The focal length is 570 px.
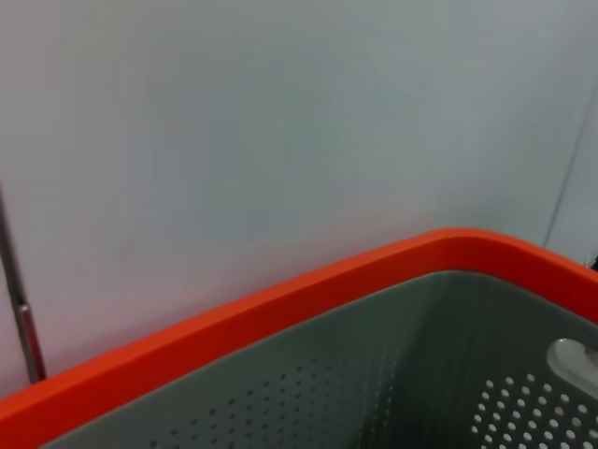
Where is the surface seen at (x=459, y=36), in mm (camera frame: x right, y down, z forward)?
(84, -97, 290)

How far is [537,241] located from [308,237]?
0.864 feet

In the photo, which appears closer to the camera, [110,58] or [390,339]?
[110,58]

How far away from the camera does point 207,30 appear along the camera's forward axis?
0.653 ft

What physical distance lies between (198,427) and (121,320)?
0.069 meters

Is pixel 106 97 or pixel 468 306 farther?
pixel 468 306

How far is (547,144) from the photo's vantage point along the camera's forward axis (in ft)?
1.346

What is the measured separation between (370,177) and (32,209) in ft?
0.544

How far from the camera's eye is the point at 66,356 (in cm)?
22.6

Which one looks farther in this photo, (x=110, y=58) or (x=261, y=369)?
(x=261, y=369)

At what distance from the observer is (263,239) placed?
0.264 metres

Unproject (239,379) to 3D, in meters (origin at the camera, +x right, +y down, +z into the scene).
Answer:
(-0.025, 0.071, 0.268)

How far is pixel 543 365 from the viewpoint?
1.042 feet

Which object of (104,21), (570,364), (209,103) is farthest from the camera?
(570,364)

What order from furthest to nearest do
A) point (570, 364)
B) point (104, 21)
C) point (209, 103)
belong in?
point (570, 364) → point (209, 103) → point (104, 21)

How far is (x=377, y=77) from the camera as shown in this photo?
265 mm

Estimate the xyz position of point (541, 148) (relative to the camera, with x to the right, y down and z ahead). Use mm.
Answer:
(176, -57, 407)

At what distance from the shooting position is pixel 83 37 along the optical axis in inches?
6.83

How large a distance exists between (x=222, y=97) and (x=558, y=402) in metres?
0.249

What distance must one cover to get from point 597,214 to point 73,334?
0.471 metres

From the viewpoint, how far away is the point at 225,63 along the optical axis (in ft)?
0.687

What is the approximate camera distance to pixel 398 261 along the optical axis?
30.1cm

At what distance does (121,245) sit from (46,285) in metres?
0.029
